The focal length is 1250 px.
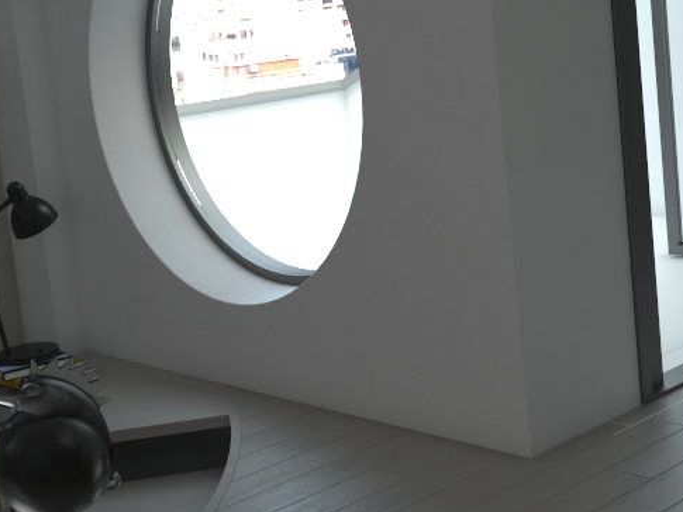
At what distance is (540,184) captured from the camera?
11.1 feet

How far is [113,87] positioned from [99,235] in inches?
22.8

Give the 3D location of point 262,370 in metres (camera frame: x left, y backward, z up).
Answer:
(0.27, -4.22, -0.39)

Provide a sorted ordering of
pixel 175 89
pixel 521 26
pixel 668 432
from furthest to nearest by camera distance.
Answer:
pixel 175 89 > pixel 668 432 > pixel 521 26

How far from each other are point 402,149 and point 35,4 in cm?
197

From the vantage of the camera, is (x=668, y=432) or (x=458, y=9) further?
(x=668, y=432)

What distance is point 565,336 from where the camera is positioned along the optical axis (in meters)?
3.50

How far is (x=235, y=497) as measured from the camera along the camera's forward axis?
132 inches

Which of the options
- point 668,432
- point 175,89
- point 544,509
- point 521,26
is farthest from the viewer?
point 175,89

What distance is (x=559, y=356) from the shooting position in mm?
3489

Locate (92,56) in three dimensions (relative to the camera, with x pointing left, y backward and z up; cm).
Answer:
(94, -464, 75)

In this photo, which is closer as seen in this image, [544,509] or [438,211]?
[544,509]

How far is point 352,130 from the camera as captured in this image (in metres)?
23.5

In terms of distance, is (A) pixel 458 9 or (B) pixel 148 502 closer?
(A) pixel 458 9

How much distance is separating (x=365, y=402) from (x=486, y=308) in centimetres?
63

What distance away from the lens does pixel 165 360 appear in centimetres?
465

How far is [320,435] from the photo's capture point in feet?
12.4

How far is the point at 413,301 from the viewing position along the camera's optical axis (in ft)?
11.9

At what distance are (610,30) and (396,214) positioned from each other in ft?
2.62

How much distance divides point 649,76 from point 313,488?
393 centimetres

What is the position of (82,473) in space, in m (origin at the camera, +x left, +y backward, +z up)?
(0.70, -3.40, -0.59)

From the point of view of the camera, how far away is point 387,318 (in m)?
3.72

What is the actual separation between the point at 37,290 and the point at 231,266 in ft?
3.03
